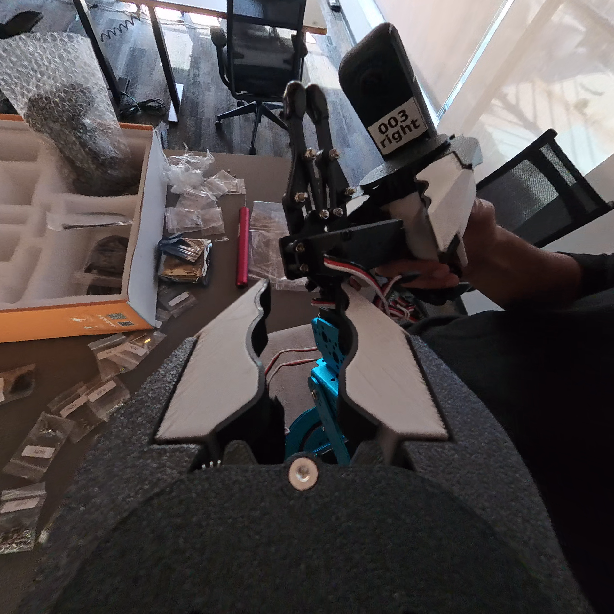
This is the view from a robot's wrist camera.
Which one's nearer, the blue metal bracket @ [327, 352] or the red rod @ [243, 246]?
Going with the blue metal bracket.

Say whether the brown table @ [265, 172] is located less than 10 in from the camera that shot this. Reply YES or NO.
NO

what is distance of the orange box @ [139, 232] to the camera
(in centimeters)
Depth: 34.4 cm.

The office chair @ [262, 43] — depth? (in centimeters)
The depth is 171.7 cm.

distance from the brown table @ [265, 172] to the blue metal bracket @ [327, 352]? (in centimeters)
Straight line: 50.3 cm.

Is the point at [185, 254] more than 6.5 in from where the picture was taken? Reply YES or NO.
YES

